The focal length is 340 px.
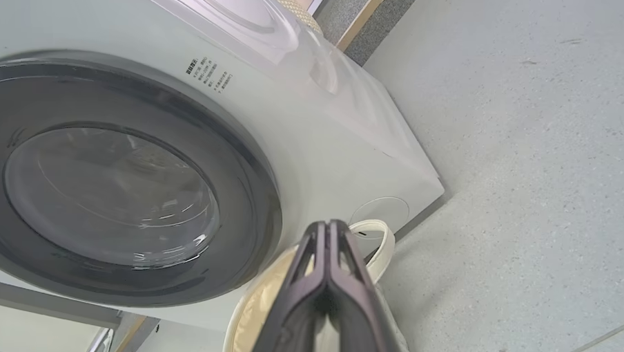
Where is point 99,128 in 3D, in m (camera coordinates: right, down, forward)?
(-0.270, -0.059, 0.439)

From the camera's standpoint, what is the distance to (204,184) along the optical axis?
544 mm

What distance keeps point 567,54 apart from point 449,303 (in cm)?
45.8

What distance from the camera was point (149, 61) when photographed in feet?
1.31

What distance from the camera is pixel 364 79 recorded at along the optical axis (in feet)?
2.61

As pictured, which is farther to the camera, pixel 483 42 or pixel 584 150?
pixel 483 42

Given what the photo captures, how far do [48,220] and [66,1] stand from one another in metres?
0.37

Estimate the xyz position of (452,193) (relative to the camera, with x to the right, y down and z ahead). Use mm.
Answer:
(260, 34, 619)

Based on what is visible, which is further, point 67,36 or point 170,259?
point 170,259

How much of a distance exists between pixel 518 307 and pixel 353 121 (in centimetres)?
35.0

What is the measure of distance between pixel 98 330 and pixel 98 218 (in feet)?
7.09

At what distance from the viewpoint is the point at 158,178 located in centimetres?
54.9

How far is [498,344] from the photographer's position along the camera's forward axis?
0.45 meters

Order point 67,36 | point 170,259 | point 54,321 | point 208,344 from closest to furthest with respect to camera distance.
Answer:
point 67,36, point 170,259, point 208,344, point 54,321

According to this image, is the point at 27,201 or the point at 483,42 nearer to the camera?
the point at 27,201

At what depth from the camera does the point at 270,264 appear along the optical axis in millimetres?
656

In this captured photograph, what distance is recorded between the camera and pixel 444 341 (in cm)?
51.0

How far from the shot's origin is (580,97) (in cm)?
49.3

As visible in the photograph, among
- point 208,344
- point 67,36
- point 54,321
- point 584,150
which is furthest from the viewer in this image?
point 54,321

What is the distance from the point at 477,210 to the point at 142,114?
1.702ft

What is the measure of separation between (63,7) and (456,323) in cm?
64.1

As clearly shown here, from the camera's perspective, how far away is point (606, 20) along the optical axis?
50.7 centimetres

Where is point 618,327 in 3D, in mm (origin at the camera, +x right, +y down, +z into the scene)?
(340, 168, 347)
